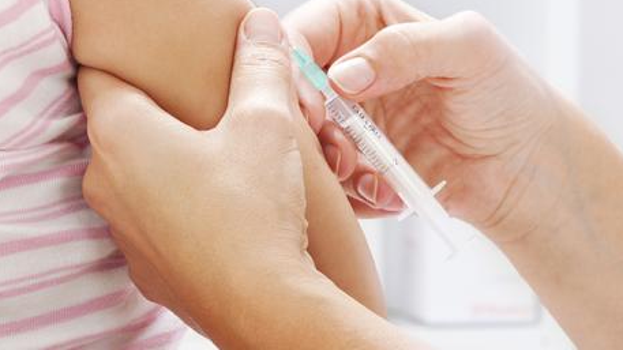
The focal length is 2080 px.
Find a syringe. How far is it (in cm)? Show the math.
Position in the image: (382, 154)
Opposite edges: (292, 51), (458, 247)
Apparent size = √((458 − 292)² + (247 − 51)²) = 257 px
Real size ≈ 10.0 cm
Distance from the camera = focal length × real size ÷ apparent size = 2080 × 10.0 ÷ 257 = 80.9 cm
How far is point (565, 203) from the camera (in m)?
0.88
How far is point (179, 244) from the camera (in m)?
0.69
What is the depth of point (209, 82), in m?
0.75
